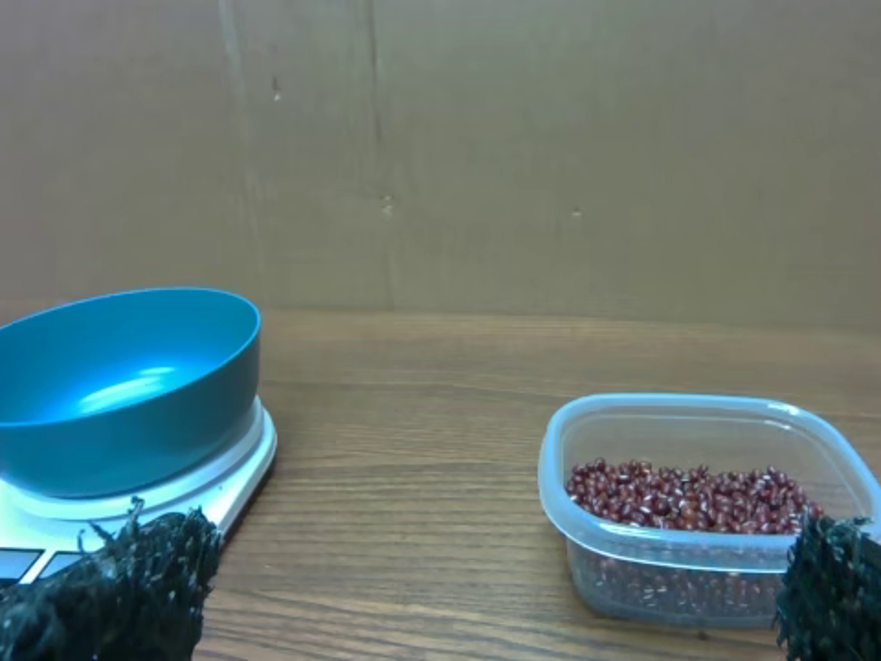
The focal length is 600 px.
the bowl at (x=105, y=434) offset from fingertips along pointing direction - 16.9 centimeters
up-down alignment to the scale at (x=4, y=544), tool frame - 16.2 centimeters down
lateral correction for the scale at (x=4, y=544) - left
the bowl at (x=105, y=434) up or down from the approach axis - down
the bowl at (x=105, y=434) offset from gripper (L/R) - 19.8 centimeters to the left
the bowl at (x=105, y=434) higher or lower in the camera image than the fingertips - higher
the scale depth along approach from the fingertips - 16.2 centimeters
